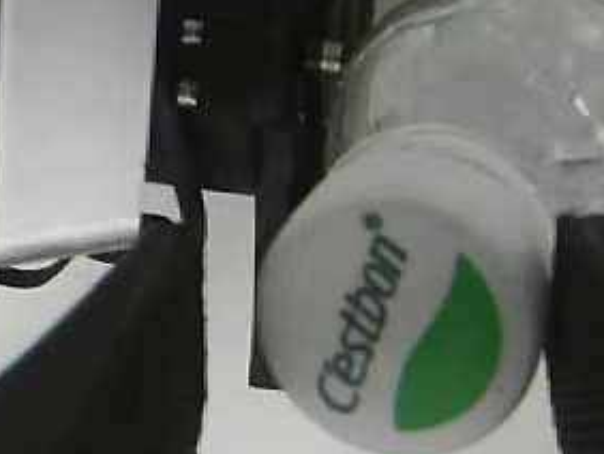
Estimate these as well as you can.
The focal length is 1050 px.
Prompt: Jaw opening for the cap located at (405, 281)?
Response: 3.0 cm

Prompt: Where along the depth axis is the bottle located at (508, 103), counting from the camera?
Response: 16.7 cm

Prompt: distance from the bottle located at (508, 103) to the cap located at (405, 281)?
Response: 6.3 cm

